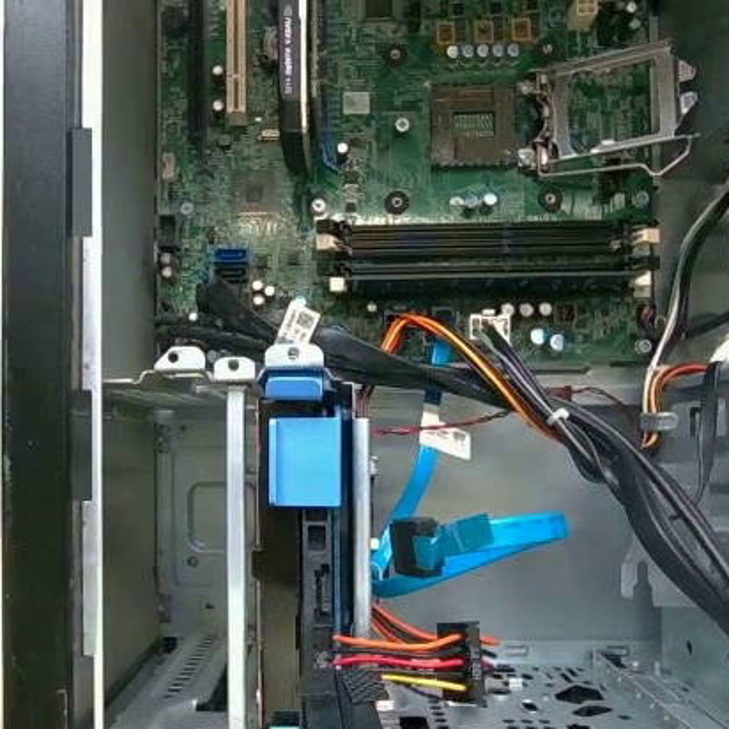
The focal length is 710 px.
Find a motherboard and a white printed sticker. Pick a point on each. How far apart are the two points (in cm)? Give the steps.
Motherboard: at (356, 151), depth ≈ 35.0 cm
White printed sticker: at (450, 441), depth ≈ 30.0 cm
Offset in the image plane ≈ 14.9 cm
Depth offset = 35.0 - 30.0 = 5.0 cm
Total distance = √(offset in the image plane² + depth offset²) = √(14.9² + 5.0²) = 15.7 cm
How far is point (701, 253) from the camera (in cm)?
34.3
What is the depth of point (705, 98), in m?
0.305
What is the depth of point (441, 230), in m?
0.341
